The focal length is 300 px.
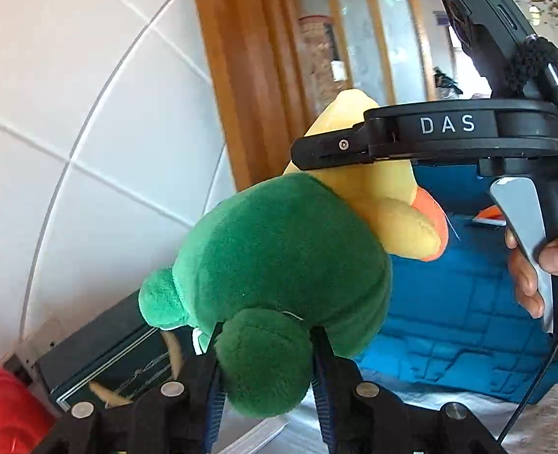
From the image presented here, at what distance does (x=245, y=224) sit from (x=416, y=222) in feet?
0.277

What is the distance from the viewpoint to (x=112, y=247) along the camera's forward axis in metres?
0.580

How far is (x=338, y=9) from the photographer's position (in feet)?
4.086

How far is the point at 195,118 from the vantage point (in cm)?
77.4

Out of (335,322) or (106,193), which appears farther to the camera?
(106,193)

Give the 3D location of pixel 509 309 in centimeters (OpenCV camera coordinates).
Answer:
(23.0, 7.4, 22.4)

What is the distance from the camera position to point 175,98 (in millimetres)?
702

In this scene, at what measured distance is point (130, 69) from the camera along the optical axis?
57.2cm

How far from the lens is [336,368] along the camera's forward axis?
0.086 metres

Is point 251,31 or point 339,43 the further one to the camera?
point 339,43

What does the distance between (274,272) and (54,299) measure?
55.8 cm

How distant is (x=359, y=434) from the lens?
0.060 metres

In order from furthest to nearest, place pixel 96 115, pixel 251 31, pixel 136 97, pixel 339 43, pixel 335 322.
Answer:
1. pixel 339 43
2. pixel 251 31
3. pixel 136 97
4. pixel 96 115
5. pixel 335 322

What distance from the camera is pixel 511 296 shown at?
219 millimetres

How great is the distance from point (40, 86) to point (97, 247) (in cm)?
36.0

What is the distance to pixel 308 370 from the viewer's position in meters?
0.097

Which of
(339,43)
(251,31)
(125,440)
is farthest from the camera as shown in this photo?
(339,43)

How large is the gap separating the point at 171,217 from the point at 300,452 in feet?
1.978

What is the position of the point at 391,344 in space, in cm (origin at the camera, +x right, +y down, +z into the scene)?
(14.7, 14.8, 34.7)

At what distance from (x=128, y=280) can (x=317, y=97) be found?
3.444ft

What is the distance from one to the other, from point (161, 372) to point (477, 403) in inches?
18.90

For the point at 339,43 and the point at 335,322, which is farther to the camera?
the point at 339,43

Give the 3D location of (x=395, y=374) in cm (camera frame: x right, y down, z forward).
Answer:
(17.6, 21.4, 38.3)
